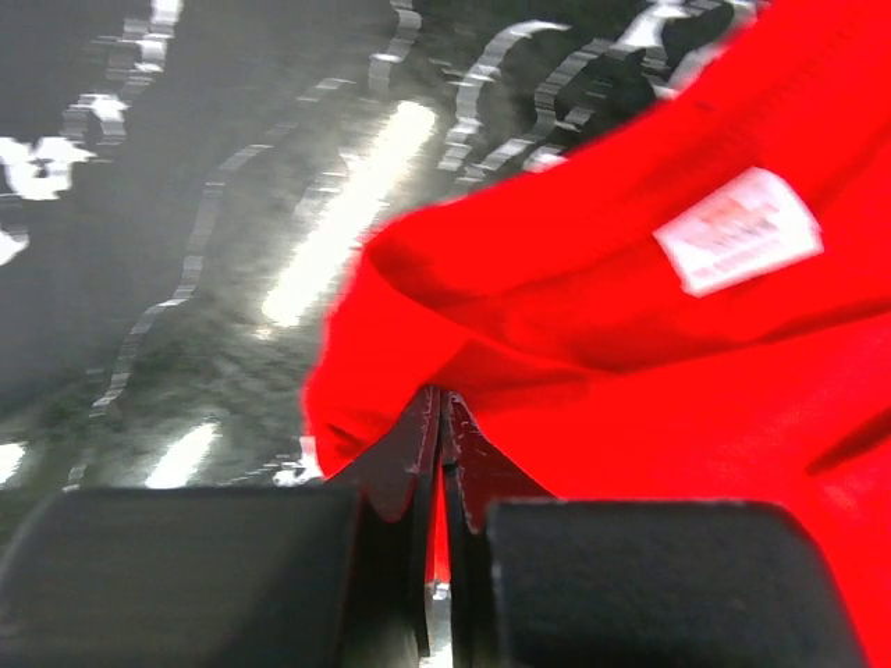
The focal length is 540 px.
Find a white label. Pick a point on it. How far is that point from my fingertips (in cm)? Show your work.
Where the fingertips would meet: at (440, 409), depth ≈ 14.9 cm
White label: at (753, 228), depth ≈ 11.3 cm
Ahead = object depth - fingertip depth = 11.3 - 14.9 = -3.6 cm
Right of the fingertips ≈ 6.6 cm
Down from the fingertips ≈ -4.2 cm
Straight-line distance = sqrt(ahead^2 + right^2 + down^2) = sqrt((-3.6)^2 + 6.6^2 + (-4.2)^2) = 8.6 cm
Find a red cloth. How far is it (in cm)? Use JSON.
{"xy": [531, 298], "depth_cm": 14.0}
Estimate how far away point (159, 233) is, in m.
0.15
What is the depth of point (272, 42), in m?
0.13
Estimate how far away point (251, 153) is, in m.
0.14
